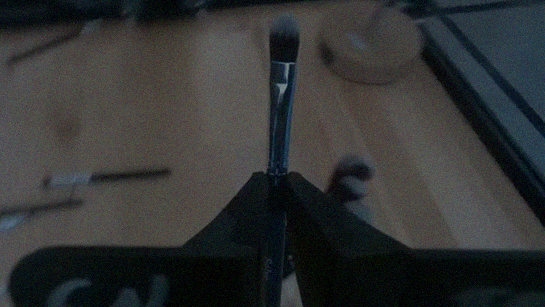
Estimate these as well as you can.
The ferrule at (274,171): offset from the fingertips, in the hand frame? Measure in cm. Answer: 0.2 left / 0.8 up / 0.1 back
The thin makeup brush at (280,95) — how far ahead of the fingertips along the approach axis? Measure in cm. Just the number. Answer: 0.9
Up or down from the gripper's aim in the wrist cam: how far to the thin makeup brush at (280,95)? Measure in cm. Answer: 3.3 up
